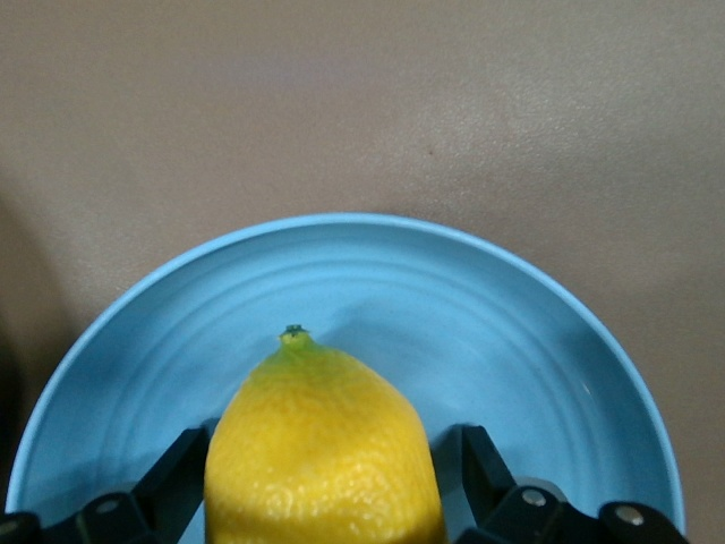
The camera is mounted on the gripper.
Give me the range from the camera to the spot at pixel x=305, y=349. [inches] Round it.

5 inches

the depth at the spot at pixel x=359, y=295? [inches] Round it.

5 inches

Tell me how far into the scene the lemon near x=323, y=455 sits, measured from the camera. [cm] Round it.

10 centimeters

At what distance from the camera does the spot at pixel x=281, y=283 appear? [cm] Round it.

13 centimeters

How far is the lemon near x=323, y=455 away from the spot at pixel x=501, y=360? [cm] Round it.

6 centimeters

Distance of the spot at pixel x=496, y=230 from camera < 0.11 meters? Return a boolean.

false

